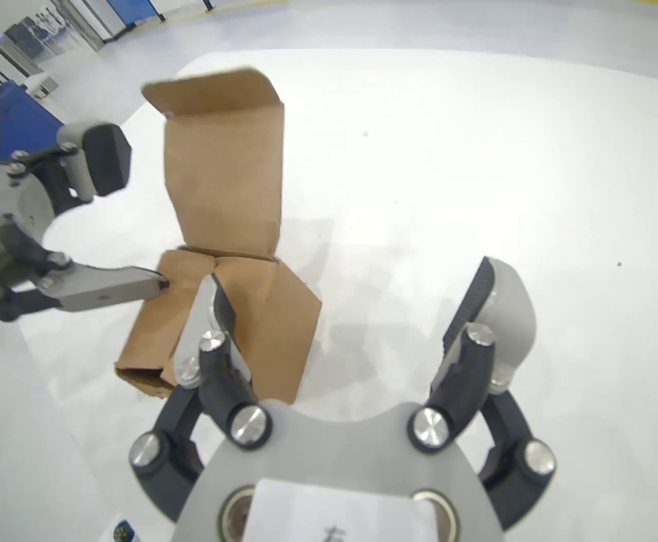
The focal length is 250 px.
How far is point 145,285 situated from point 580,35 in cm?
233.3

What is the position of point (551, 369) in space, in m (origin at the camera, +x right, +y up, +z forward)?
(0.134, -0.071, 0.145)

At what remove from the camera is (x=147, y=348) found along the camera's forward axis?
0.412 feet

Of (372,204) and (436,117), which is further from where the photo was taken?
(436,117)

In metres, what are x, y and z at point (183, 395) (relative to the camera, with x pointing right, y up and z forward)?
(-0.048, -0.045, 0.074)

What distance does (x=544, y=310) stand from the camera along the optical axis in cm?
16.1

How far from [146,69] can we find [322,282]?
3.920 m

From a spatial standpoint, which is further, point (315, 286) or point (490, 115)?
point (490, 115)

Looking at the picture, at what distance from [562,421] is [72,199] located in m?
0.348

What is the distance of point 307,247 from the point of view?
0.228 meters

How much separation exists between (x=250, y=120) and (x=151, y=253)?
237mm

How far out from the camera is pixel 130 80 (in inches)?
101.77

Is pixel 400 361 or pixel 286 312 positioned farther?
pixel 400 361

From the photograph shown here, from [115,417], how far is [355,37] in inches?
96.73

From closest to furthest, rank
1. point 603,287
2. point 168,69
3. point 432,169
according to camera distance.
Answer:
point 603,287, point 432,169, point 168,69

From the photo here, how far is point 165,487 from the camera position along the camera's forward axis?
5.4 cm

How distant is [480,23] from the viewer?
60.63 inches

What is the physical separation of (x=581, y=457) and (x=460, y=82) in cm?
35.8

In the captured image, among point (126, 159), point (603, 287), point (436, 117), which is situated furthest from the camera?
point (436, 117)

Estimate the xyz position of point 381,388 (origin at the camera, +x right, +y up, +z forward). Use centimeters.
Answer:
(3.1, -8.9, 16.3)

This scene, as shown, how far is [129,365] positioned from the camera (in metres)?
0.123

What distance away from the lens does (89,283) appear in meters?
0.112

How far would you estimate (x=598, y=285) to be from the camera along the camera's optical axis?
0.520ft
